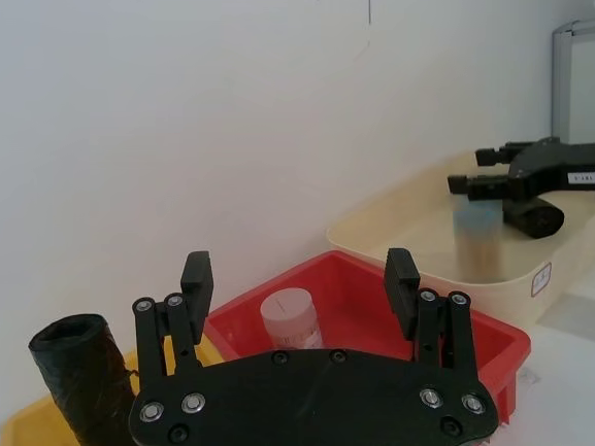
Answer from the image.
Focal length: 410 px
Estimate the distance from the camera to the spot at (421, 301). A rough figure will do. Tell me briefly.
Roughly 15 centimetres.
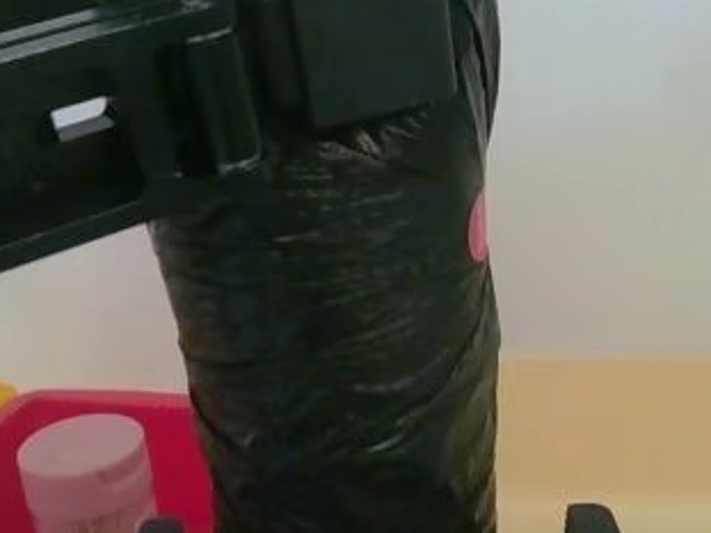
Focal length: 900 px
Estimate the distance from the camera to the spot at (410, 53). A rough figure will do. Tell me briefly.
Roughly 10 centimetres.
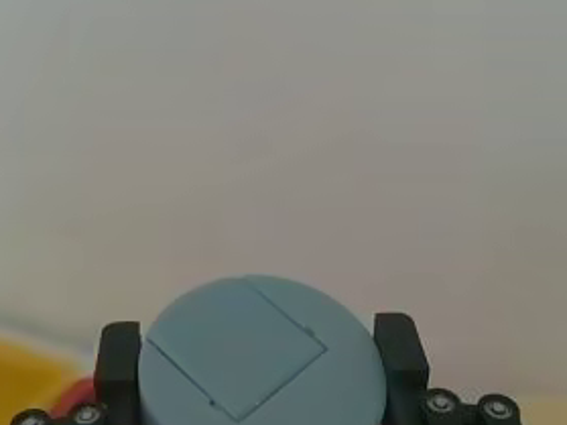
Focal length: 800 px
Estimate the distance from the camera to the spot at (472, 243). A rough figure will do. Tell me briefly.
Roughly 40 centimetres.
